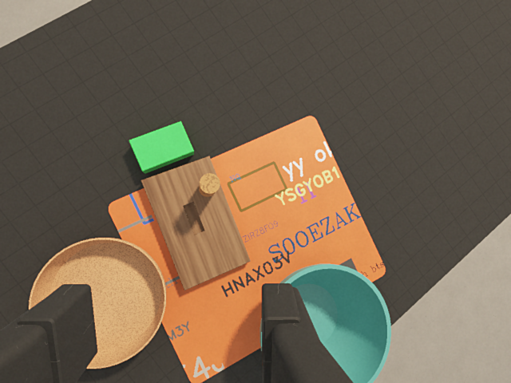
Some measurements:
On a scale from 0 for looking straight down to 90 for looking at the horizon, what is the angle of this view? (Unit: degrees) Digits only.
12

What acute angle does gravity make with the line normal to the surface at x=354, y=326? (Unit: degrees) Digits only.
58

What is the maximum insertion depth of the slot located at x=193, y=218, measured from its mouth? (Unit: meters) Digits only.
0.006

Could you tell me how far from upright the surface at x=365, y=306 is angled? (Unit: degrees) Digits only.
23

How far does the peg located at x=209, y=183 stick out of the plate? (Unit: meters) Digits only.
0.061

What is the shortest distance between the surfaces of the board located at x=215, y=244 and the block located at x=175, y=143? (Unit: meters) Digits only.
0.008

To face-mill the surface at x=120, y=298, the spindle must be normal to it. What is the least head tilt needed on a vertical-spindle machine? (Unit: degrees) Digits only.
0

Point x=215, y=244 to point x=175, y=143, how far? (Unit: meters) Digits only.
0.128

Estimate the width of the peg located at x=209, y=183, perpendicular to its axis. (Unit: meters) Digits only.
0.021

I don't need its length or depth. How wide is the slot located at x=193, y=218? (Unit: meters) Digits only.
0.013

